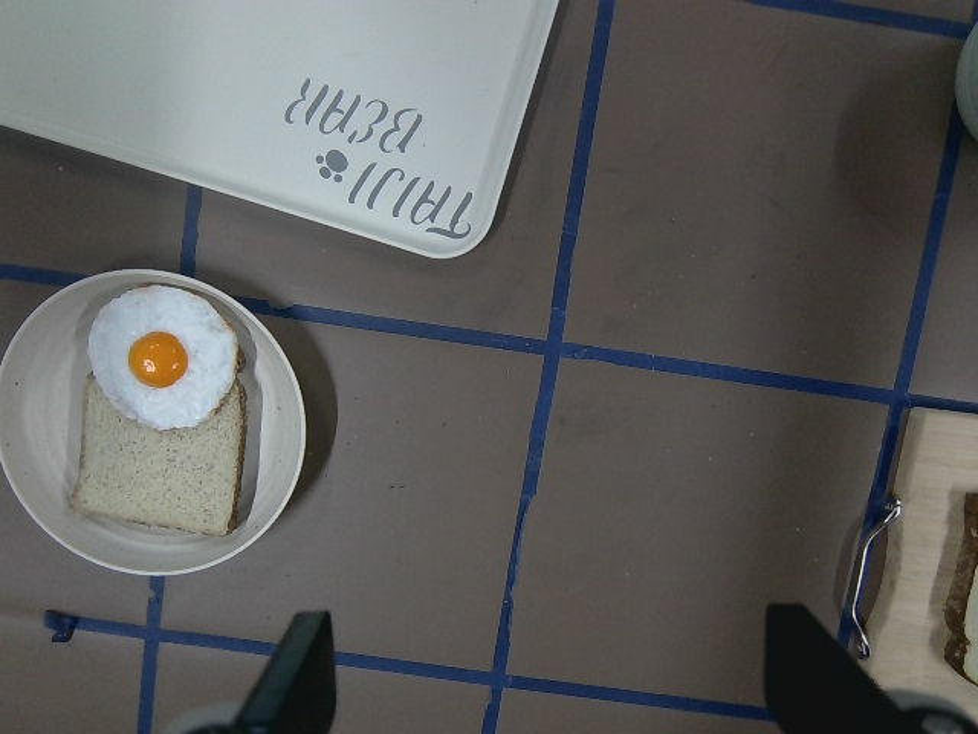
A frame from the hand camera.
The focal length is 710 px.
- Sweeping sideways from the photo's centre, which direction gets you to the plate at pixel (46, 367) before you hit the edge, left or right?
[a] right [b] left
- [b] left
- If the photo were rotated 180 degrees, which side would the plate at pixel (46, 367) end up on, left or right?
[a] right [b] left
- [a] right
